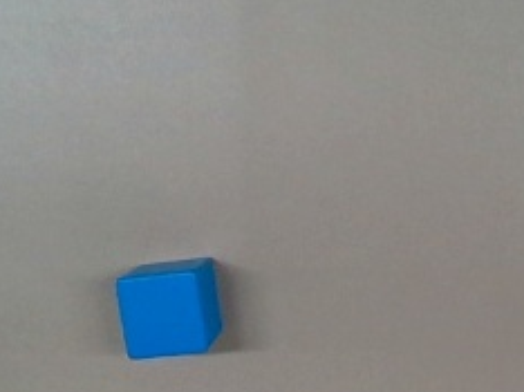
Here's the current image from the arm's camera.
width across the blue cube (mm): 65
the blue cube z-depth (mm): 502
